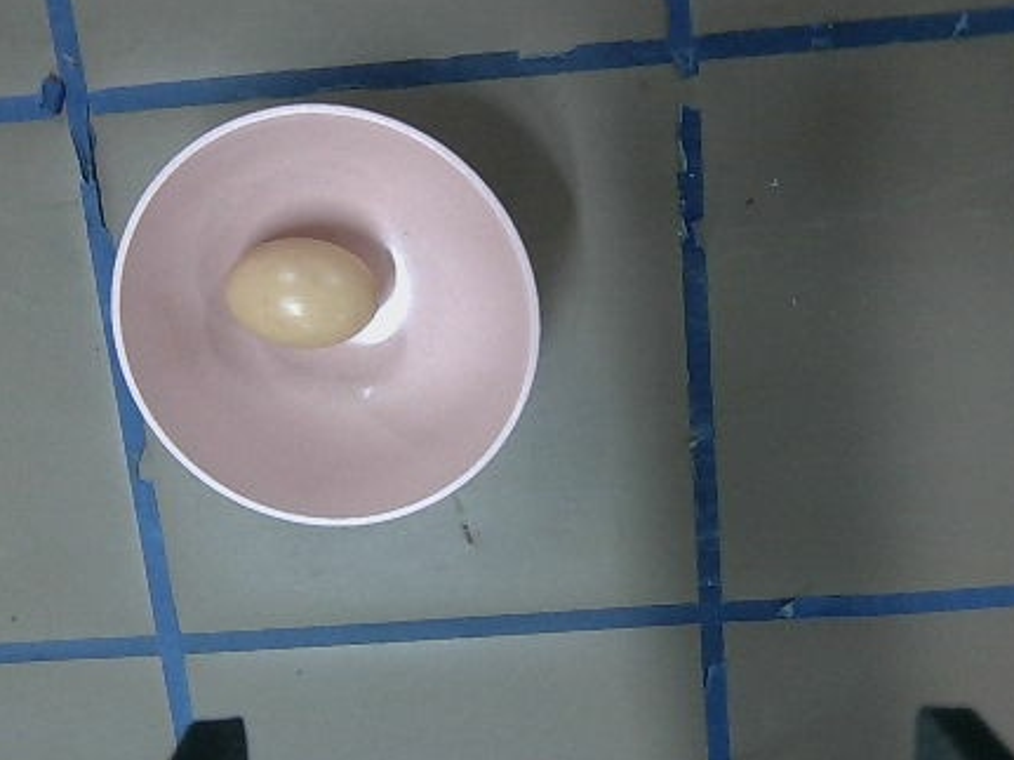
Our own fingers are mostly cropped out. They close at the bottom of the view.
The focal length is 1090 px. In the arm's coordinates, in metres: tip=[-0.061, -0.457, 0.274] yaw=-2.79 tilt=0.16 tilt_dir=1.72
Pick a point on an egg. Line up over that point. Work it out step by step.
Egg: at (297, 290)
Going straight down, the gripper lands at: (544, 343)
Gap right in the image: about -0.090 m
Gap up in the image: about 0.016 m
Image right, in the arm's axes = (cos(yaw), sin(yaw)) = (cos(-2.79), sin(-2.79)) = (-0.939, -0.344)
Image up, in the arm's axes = (-sin(yaw), cos(yaw)) = (0.344, -0.939)
Move = gap right * image right + gap up * image up = -0.090 * (-0.939, -0.344) + 0.016 * (0.344, -0.939) = (0.090, 0.016) m
New position = tip + move = (-0.061, -0.457) + (0.090, 0.016) = (0.029, -0.441) m
Distance to move = sqrt(0.090^2 + 0.016^2) = 0.091 m
Lined up before moving (within 0.02 m)? 0.091 >= 0.02, so no
